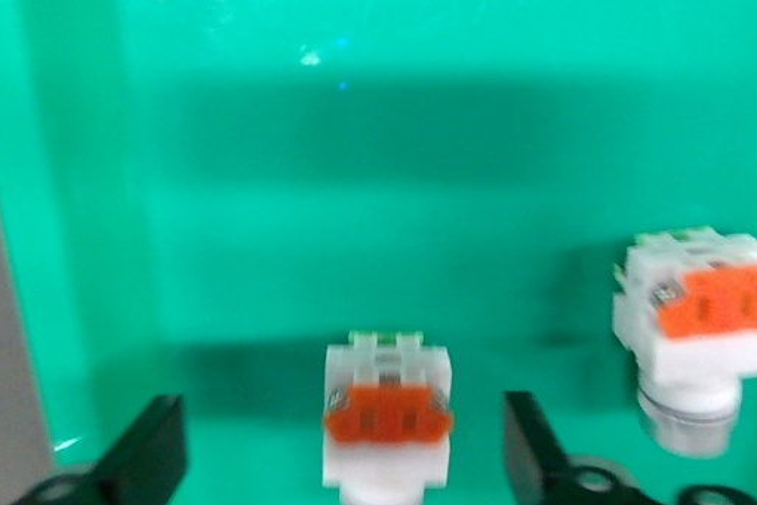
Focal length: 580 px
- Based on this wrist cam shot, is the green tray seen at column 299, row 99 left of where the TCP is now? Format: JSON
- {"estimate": true}
